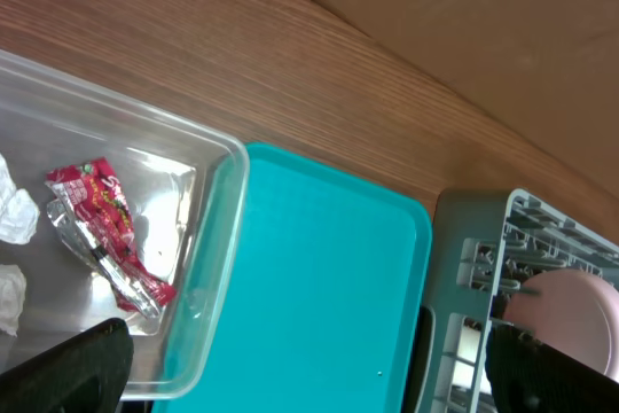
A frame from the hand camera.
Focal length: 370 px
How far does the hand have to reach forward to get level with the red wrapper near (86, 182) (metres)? 0.194 m
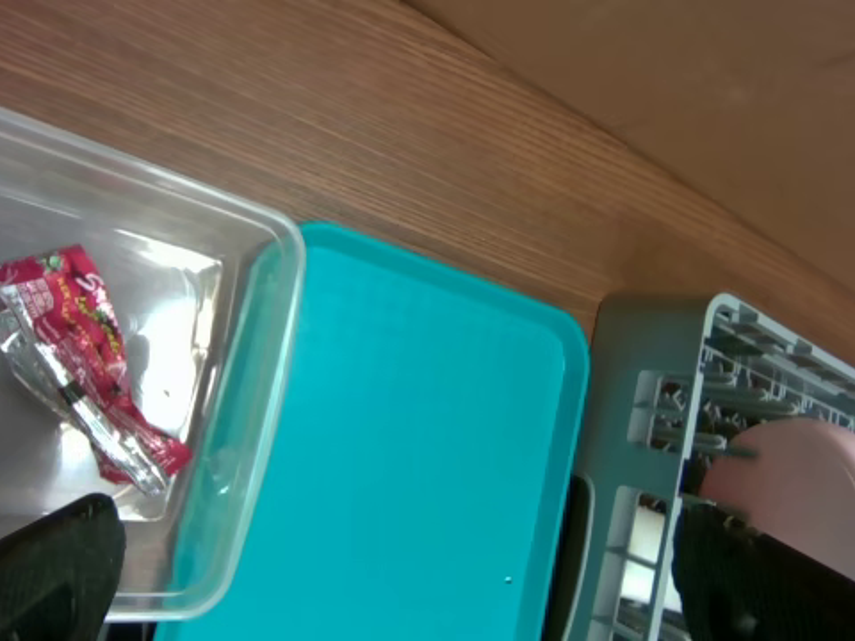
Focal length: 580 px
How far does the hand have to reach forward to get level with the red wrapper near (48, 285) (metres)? 0.191 m
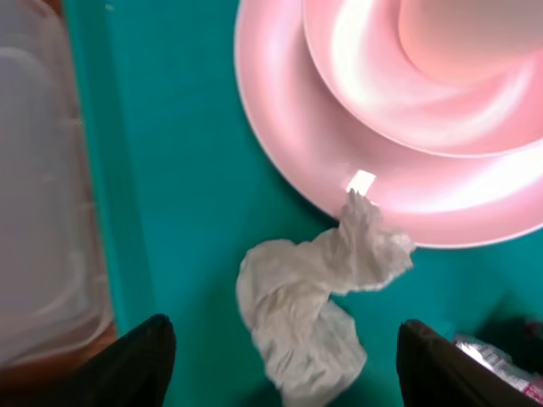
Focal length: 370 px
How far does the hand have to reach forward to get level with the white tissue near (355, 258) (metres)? 0.051 m
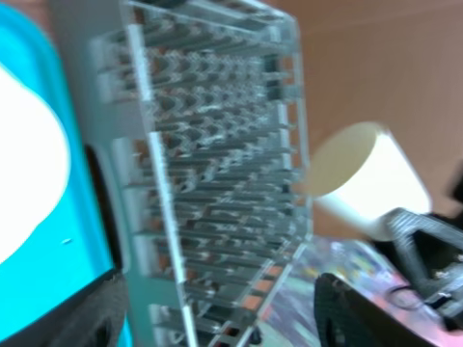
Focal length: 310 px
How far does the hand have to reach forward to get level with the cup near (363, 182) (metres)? 0.134 m
